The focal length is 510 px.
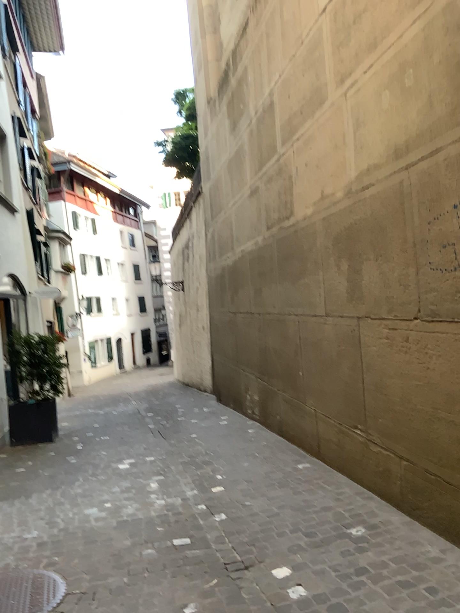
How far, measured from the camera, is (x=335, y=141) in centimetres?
394

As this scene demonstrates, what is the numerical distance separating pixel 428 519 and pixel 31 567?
7.93ft

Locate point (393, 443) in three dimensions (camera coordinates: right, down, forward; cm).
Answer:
(109, 96, 339)

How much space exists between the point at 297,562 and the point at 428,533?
791 mm

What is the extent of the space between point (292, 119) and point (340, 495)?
11.1 feet

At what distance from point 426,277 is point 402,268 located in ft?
0.83

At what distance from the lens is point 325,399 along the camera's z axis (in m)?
4.55

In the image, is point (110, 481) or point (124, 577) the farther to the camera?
point (110, 481)

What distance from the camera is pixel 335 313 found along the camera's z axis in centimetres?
420

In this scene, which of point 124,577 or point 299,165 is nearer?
point 124,577

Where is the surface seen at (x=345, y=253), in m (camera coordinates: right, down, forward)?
(0.90, -0.36, 3.94)

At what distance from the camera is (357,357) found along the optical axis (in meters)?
3.86

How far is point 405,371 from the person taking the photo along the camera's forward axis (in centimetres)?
318

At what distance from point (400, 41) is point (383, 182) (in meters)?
0.81

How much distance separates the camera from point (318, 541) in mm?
3045

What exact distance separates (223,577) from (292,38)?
14.5 feet

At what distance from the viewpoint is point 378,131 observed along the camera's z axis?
10.7 feet

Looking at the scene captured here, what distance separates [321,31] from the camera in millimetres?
4043

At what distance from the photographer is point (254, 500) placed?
3904 mm

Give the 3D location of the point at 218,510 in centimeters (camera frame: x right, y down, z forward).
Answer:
(-8, 156, 378)
